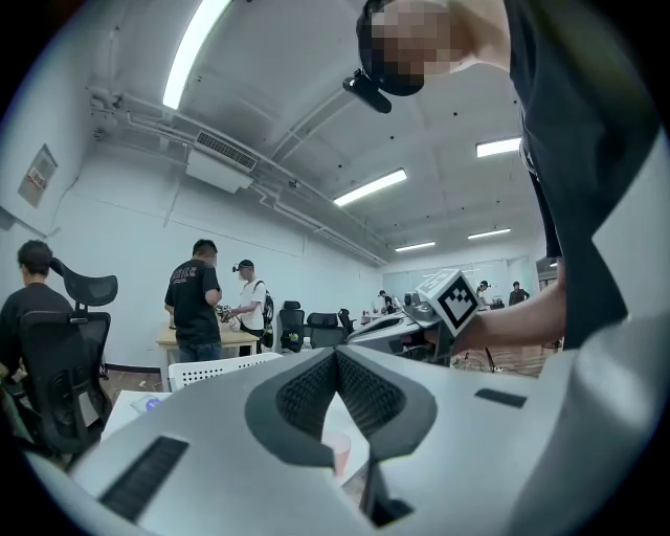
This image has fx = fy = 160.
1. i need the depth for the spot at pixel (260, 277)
2.71 meters
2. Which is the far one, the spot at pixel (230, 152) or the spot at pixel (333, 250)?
The spot at pixel (333, 250)
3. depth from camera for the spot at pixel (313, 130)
1.77 meters
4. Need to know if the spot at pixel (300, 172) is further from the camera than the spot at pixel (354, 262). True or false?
False
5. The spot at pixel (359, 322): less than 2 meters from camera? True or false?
False
